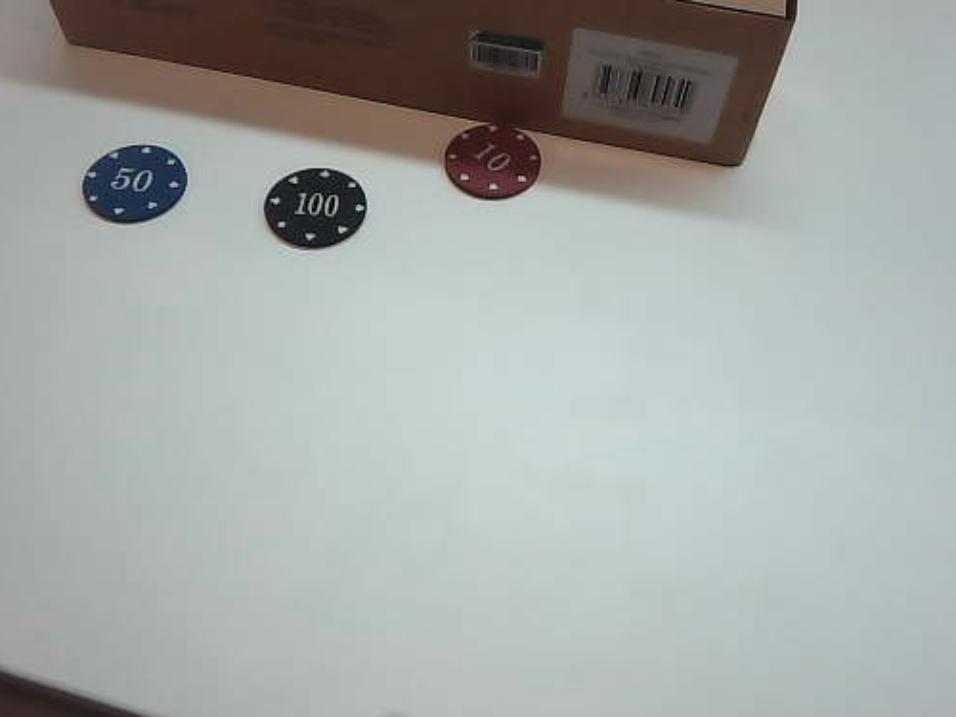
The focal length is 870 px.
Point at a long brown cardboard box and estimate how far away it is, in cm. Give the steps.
Pixel: (408, 25)
Endpoints: (117, 52), (784, 52)
Apparent span = 784 − 117 = 667 px
Physical span ≈ 27.0 cm
Distance from the camera = focal length × physical span ÷ apparent span = 870 × 27.0 ÷ 667 = 35.2 cm
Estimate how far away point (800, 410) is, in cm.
29.2
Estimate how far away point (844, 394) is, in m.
0.30
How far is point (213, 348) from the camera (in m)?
0.30
